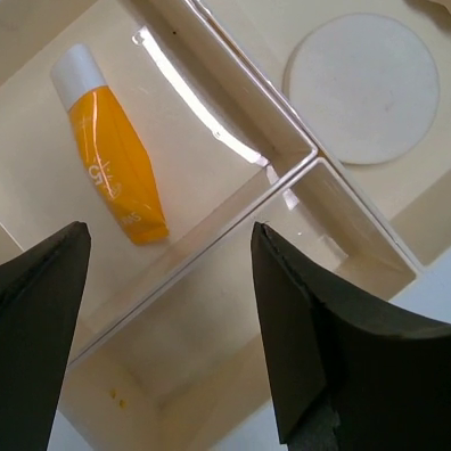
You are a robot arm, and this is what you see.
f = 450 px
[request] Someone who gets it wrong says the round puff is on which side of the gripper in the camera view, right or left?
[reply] left
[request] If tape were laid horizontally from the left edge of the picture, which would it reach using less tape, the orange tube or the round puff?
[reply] the orange tube
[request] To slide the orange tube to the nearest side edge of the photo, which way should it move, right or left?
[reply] left
